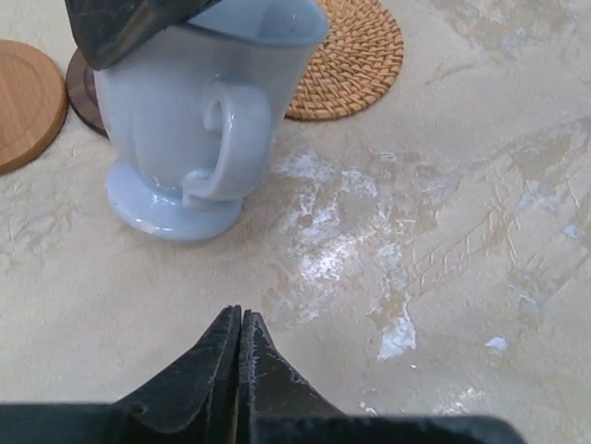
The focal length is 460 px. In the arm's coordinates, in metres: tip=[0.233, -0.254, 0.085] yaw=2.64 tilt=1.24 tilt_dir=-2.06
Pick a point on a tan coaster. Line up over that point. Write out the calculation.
Tan coaster: pixel (351, 71)
Going straight down, the gripper lands at: (250, 360)
Offset right in the picture ≈ 0.056 m
Offset up in the picture ≈ 0.162 m
Picture right, in the arm's axes = (cos(yaw), sin(yaw)) = (cos(2.64), sin(2.64)) = (-0.877, 0.481)
Picture up, in the arm's axes = (-sin(yaw), cos(yaw)) = (-0.481, -0.877)
Move = offset right × picture right + offset up × picture up = 0.056 × (-0.877, 0.481) + 0.162 × (-0.481, -0.877) = (-0.127, -0.115) m
Goal = tip + move = (0.233, -0.254) + (-0.127, -0.115) = (0.106, -0.369) m
Length of the move = √((-0.127)² + (-0.115)²) = 0.171 m
Lined up before the move (within 0.02 m)? 0.171 ≥ 0.02, so no
